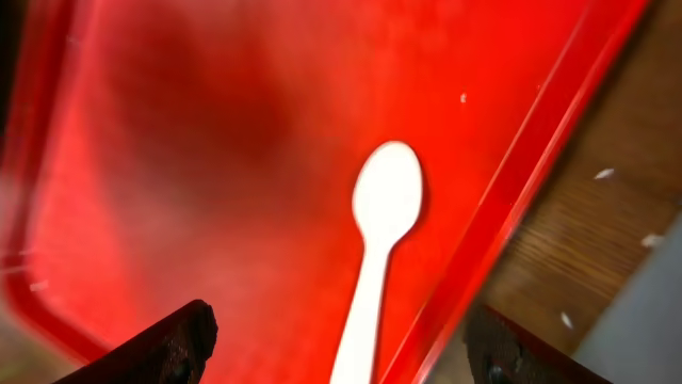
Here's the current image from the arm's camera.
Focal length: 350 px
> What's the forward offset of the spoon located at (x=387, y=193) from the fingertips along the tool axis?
8.6 cm
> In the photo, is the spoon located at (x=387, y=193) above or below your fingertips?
above
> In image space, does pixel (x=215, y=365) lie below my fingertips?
yes
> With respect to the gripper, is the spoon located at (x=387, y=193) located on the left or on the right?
right
